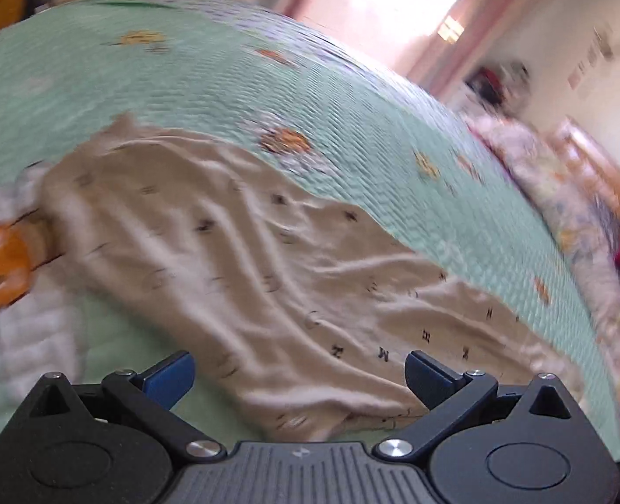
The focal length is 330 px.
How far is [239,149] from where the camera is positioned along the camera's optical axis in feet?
0.982

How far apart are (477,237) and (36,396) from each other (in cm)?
58.7

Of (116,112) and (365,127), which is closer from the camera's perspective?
(116,112)

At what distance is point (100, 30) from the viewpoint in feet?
1.306

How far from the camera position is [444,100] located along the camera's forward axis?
87.98 inches

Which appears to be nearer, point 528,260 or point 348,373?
point 348,373

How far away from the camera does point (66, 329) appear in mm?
141

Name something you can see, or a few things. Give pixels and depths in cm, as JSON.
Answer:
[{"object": "beige garment", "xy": [227, 254], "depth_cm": 21.8}, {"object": "bed", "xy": [209, 74], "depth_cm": 43.6}]

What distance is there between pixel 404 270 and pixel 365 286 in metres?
0.062

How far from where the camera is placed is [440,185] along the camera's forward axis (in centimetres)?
57.5

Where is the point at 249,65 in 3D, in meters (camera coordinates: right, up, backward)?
(-0.109, 0.350, -0.533)

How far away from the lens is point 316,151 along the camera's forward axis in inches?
16.26

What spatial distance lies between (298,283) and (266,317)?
4.6 cm

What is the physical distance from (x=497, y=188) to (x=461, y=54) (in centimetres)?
183.0

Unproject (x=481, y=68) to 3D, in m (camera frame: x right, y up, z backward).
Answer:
(1.351, 1.470, -2.021)

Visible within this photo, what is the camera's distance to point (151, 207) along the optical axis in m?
0.214

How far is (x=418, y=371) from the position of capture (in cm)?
12.0
